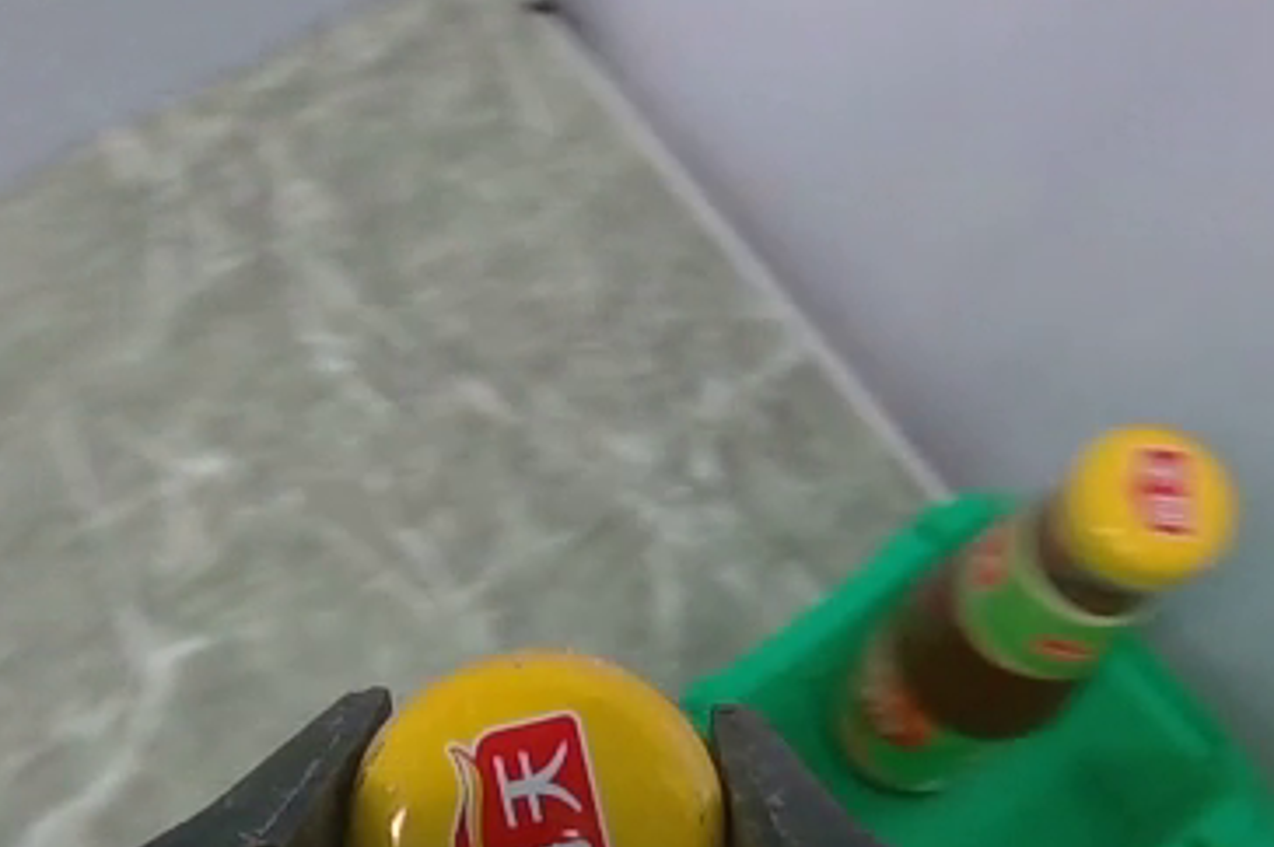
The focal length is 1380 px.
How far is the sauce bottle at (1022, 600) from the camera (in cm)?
32.6
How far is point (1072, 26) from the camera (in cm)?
36.2
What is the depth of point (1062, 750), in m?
0.451
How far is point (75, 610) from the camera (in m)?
0.453
